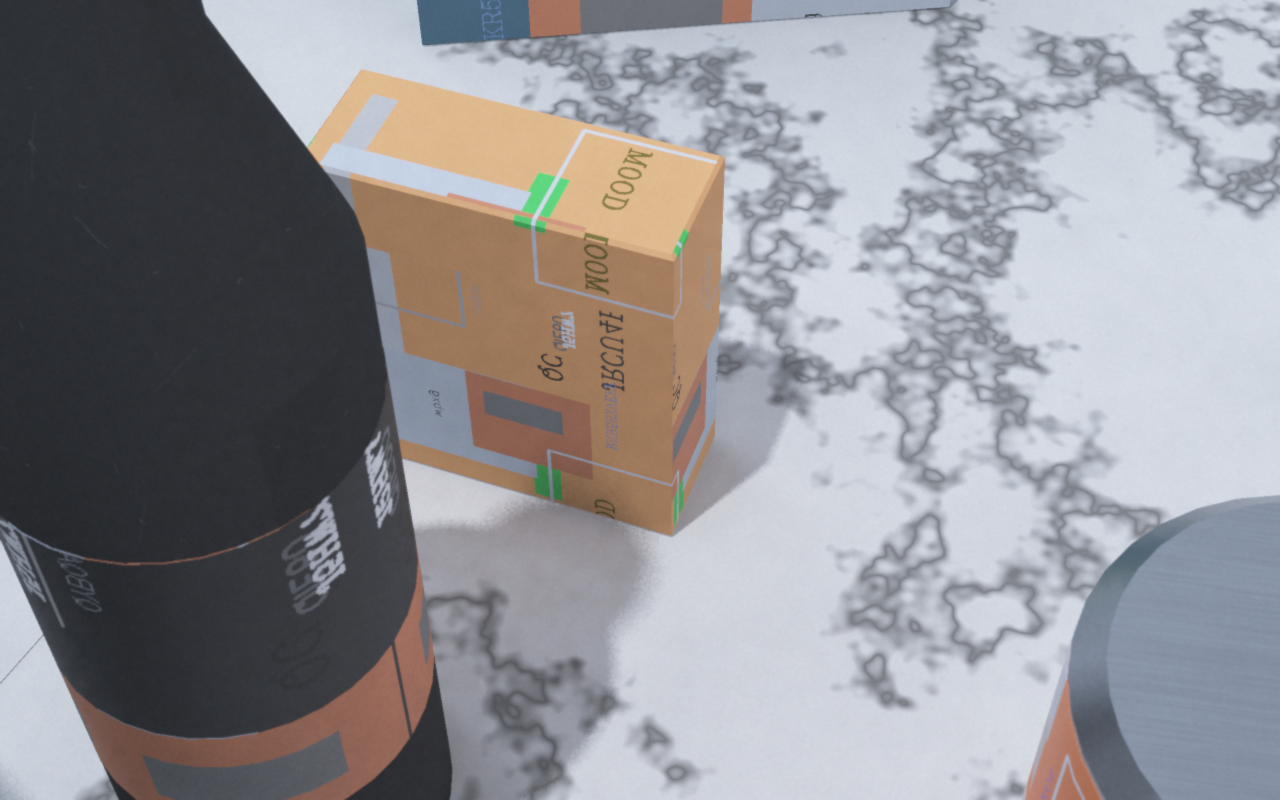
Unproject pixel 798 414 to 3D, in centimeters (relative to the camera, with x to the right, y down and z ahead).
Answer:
(3.5, 0.3, 41.7)

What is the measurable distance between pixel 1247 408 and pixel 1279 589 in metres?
0.186

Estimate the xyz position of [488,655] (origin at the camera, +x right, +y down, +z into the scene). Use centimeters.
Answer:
(-3.0, 5.1, 37.8)

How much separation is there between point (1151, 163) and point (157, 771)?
287mm

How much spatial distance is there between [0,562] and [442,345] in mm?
105

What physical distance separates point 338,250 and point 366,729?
0.303 ft

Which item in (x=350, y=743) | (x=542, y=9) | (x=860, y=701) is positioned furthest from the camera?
(x=542, y=9)

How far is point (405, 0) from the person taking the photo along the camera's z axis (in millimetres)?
510

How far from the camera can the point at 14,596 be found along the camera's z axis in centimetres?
38.7

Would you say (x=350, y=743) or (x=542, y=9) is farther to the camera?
(x=542, y=9)

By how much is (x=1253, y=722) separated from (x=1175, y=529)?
3.0cm

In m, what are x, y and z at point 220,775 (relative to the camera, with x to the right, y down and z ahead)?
(-0.065, 0.059, 0.297)

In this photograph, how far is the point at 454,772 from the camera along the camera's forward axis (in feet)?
1.186

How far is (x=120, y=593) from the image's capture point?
25.9cm

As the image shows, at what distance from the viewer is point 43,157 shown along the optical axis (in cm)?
21.5

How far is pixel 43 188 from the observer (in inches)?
8.54

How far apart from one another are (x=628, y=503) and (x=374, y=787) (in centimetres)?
9.6

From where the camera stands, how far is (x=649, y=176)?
0.346m

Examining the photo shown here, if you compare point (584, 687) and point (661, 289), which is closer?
point (661, 289)

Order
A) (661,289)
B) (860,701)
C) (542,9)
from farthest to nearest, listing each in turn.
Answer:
(542,9) > (860,701) > (661,289)

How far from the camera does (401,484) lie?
0.946ft

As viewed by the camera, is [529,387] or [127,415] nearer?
[127,415]

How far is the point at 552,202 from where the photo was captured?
0.341 meters
